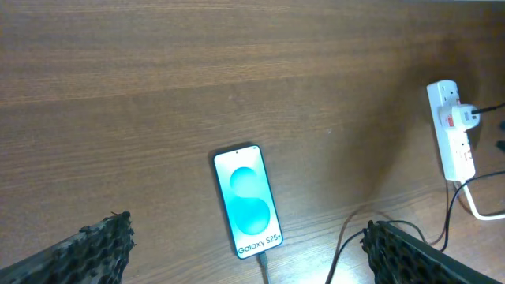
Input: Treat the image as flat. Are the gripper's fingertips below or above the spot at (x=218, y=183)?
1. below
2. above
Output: 1
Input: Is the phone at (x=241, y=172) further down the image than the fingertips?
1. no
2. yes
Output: 1
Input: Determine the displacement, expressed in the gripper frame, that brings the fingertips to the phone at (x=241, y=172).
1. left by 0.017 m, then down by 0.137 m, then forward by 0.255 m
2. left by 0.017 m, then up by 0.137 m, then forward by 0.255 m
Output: 1
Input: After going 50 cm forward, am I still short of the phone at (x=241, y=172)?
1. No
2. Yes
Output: 1
